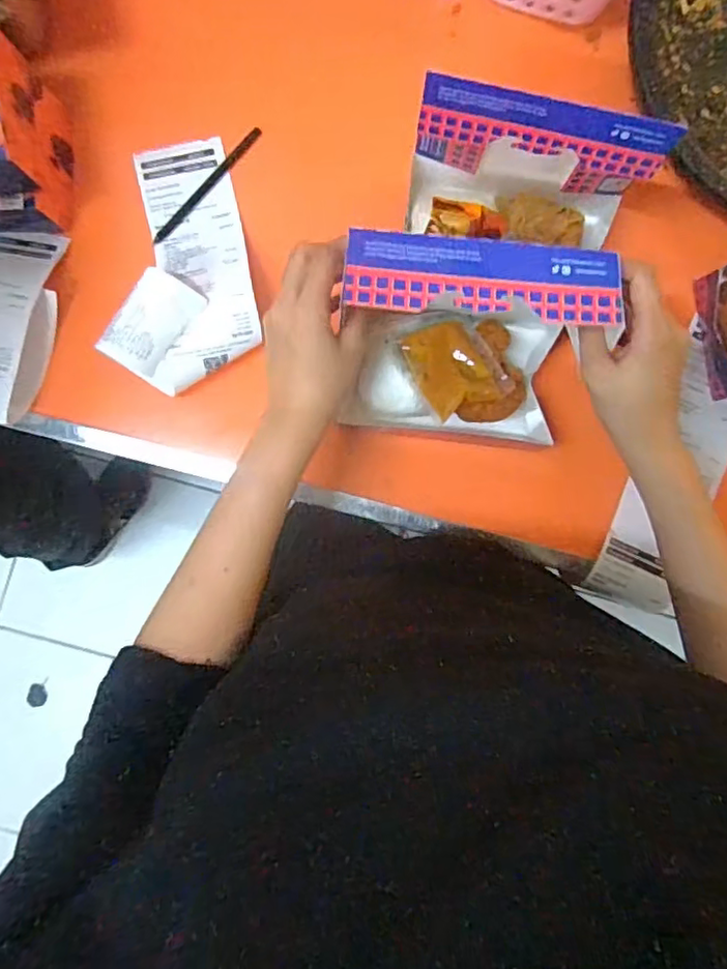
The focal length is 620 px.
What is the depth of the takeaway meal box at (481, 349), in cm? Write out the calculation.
Edge pixels: (339, 306), (626, 306)
Physical size parallel to the image plane ≈ 21.6 cm
Apparent size = 626 − 339 = 287 px
Distance = focal length × physical size / apparent size = 620 × 21.6 / 287 = 46.7 cm
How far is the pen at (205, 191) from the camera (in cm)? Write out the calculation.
Edge pixels: (260, 129), (153, 244)
Physical size parallel to the image plane ≈ 14.1 cm
Apparent size = √((260 − 153)² + (244 − 129)²) = 157 px
Distance = focal length × physical size / apparent size = 620 × 14.1 / 157 = 55.7 cm
